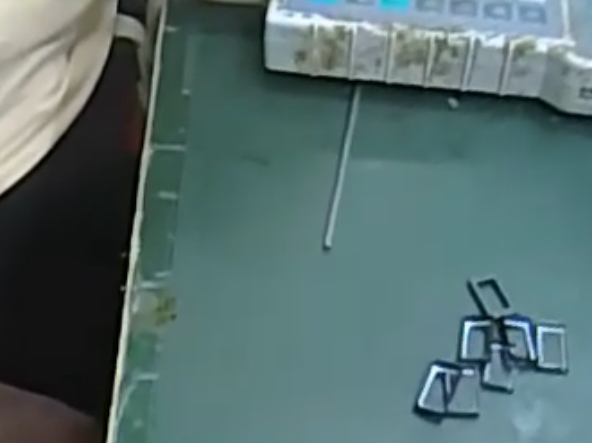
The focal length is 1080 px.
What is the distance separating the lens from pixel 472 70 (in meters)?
0.46

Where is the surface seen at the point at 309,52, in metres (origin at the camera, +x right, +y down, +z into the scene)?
(0.006, -0.071, 0.458)

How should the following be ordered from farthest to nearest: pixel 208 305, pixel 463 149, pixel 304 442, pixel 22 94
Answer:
pixel 22 94
pixel 463 149
pixel 208 305
pixel 304 442

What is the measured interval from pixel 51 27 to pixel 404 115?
28.5 centimetres

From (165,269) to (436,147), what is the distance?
0.13 metres

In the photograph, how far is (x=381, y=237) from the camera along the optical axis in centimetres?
41.7

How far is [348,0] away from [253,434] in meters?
0.20

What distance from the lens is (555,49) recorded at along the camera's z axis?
44.5cm

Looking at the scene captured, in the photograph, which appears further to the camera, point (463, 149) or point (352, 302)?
point (463, 149)

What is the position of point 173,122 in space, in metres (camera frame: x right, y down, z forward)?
(-0.051, -0.041, 0.454)

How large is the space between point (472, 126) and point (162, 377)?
0.577ft

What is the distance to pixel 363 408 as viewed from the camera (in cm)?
36.5

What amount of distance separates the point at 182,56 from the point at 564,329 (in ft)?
0.69

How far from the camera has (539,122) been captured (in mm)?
458

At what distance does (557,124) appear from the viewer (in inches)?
18.03

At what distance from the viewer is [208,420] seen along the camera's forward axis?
1.194ft

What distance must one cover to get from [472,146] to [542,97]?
0.04 meters

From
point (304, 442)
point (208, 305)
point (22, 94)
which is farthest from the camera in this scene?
point (22, 94)

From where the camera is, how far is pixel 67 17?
67.1cm

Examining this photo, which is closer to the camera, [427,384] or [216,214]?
[427,384]

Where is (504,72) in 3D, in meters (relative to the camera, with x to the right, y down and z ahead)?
(0.087, -0.062, 0.453)

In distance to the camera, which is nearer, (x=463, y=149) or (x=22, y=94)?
(x=463, y=149)

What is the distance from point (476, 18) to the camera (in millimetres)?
461
